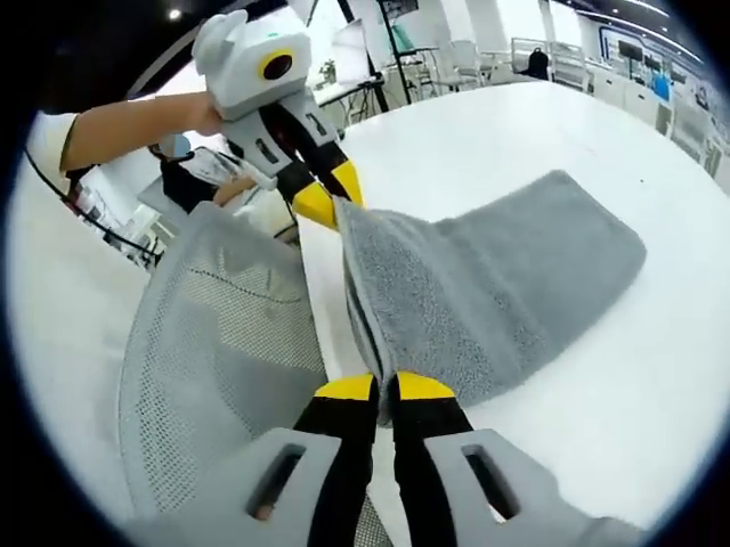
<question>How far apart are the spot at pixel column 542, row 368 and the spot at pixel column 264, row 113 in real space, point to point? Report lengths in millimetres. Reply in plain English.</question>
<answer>338 millimetres</answer>
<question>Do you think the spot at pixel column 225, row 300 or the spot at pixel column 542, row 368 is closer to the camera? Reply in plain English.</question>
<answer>It's the spot at pixel column 542, row 368.</answer>
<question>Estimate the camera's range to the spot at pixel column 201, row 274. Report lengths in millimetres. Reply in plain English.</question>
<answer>About 205 millimetres.</answer>
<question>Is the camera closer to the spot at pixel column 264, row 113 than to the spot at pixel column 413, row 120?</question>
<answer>yes</answer>
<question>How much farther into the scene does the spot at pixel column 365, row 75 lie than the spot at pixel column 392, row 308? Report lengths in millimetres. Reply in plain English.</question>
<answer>Depth difference is 488 millimetres.</answer>
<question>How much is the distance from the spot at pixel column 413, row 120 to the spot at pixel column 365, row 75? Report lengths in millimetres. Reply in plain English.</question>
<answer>Roughly 295 millimetres.</answer>
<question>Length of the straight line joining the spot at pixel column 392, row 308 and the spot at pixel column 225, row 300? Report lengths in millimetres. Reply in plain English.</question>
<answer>They're about 180 millimetres apart.</answer>
